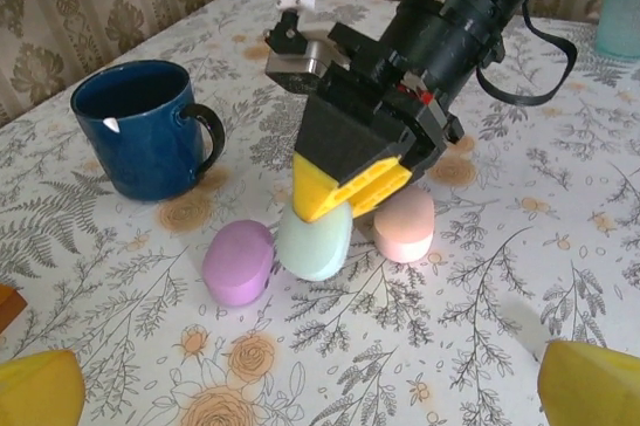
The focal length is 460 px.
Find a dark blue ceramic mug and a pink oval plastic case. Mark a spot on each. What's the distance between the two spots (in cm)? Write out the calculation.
Dark blue ceramic mug: pixel (144, 131), depth ≈ 32.4 cm
Pink oval plastic case: pixel (405, 226), depth ≈ 30.2 cm
Offset across the image ≈ 19.2 cm
Depth offset = 32.4 − 30.2 = 2.2 cm
Straight-line distance = √(offset across the image² + depth offset²) = √(19.2² + 2.2²) = 19.3 cm
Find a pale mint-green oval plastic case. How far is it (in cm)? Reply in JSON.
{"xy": [314, 246], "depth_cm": 26.5}
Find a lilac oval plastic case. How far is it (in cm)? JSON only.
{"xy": [238, 261], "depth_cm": 28.9}
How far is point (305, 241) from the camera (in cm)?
26.6
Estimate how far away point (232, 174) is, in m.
0.395
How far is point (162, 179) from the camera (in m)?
0.359
